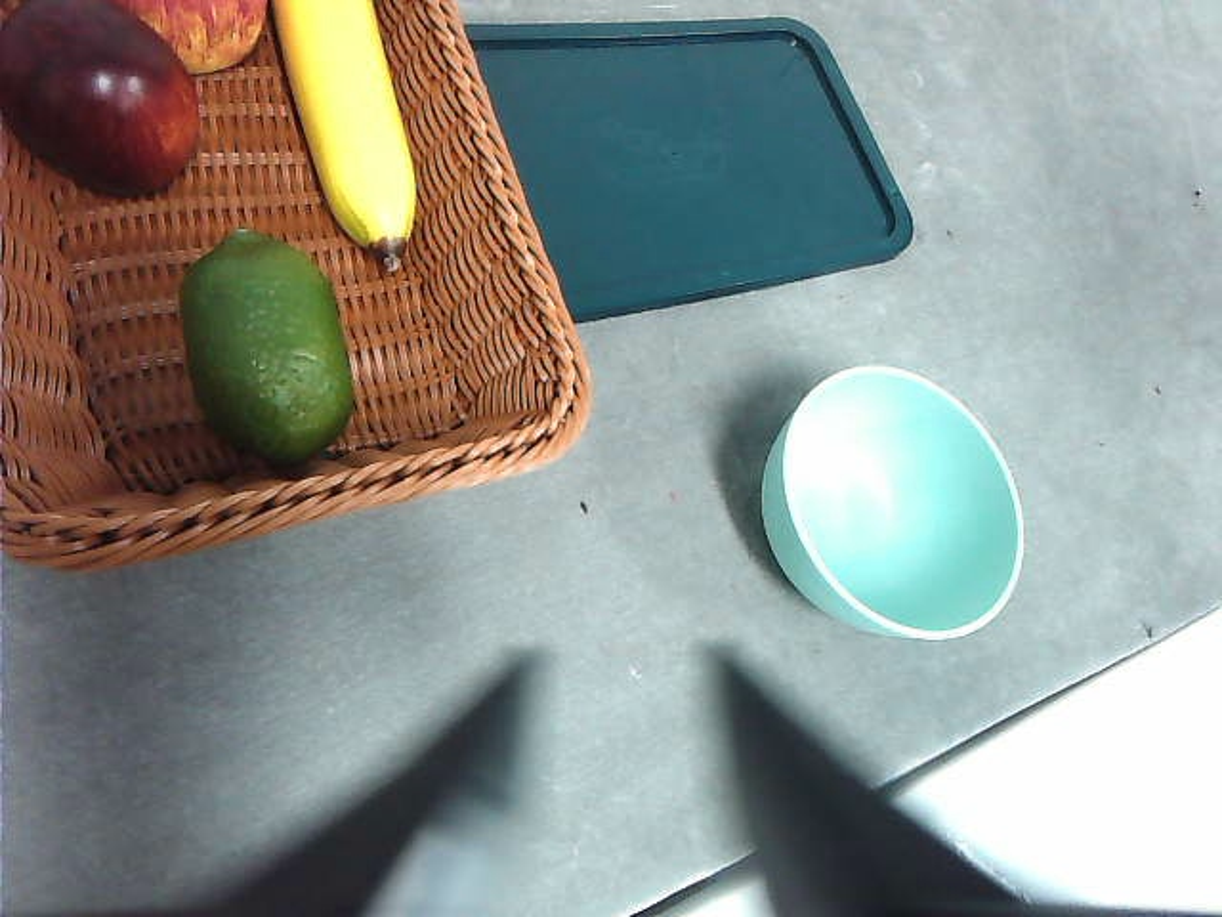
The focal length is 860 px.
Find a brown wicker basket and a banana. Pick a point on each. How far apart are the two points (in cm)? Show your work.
Brown wicker basket: at (516, 287), depth ≈ 33.1 cm
Banana: at (348, 115), depth ≈ 34.2 cm
Offset across the image ≈ 9.6 cm
Depth offset = 34.2 − 33.1 = 1.1 cm
Straight-line distance = √(offset across the image² + depth offset²) = √(9.6² + 1.1²) = 9.7 cm
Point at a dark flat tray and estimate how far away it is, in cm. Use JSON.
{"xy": [676, 163], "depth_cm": 45.2}
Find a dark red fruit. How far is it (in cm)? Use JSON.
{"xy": [98, 106], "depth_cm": 28.9}
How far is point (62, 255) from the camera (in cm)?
31.5
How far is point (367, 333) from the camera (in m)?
0.352
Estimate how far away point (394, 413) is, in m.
0.346
